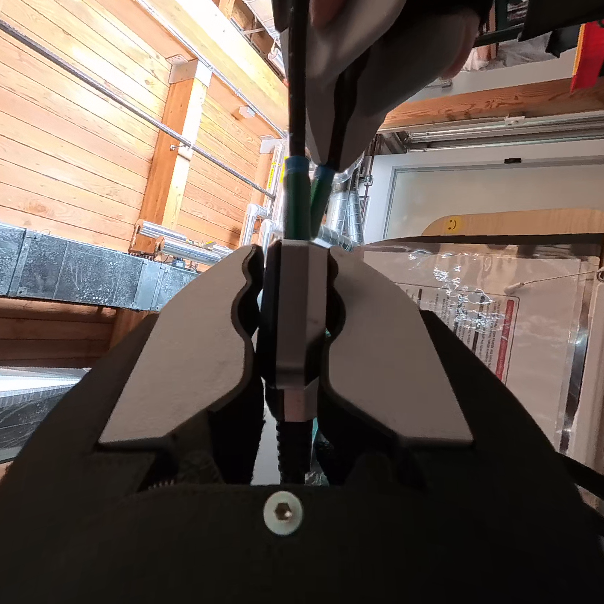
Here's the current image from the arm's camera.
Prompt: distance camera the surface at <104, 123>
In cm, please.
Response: About 227.2 cm.

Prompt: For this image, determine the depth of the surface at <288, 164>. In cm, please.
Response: About 13.0 cm.

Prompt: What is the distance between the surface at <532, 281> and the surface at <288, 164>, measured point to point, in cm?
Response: About 37.0 cm.

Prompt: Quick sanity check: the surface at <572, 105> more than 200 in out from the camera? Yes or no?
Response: No.

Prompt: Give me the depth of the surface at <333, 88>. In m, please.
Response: About 0.142 m.

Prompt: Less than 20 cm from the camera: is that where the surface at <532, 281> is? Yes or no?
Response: No.

